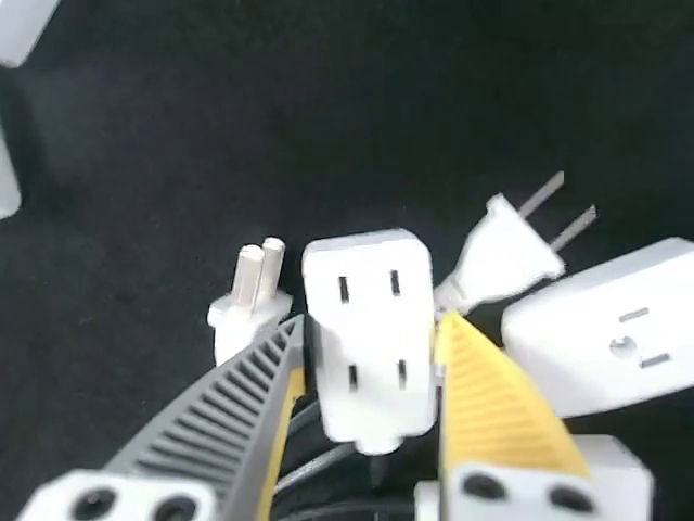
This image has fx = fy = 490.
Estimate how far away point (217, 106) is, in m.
0.135
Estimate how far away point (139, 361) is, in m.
0.140
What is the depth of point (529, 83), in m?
0.133
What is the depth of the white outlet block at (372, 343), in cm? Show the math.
Actual size ≈ 2.7 cm
Edges: (315, 351), (432, 336)
Apparent size = sqrt((432 - 315)^2 + (351 - 336)^2) = 118 px
Distance = focal length * actual size / apparent size = 490 * 2.7 / 118 = 11.2 cm
